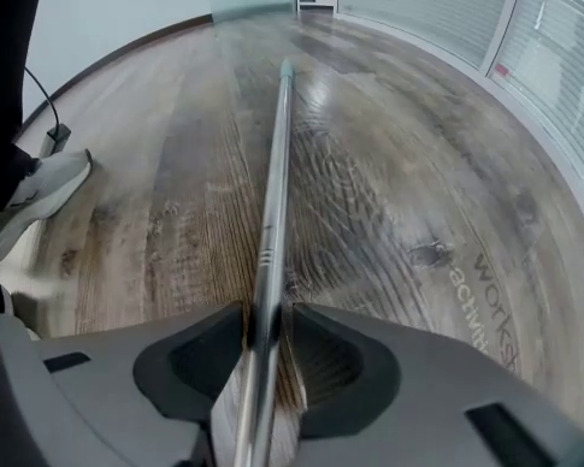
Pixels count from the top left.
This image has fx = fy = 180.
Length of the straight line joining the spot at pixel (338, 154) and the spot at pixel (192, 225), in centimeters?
14.9 cm
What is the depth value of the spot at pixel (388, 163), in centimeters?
16.2 cm
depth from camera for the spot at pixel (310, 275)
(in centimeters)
12.2 cm
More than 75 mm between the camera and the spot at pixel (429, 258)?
yes
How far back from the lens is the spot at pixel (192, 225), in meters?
0.134 m
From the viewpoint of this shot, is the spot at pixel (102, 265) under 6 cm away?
no
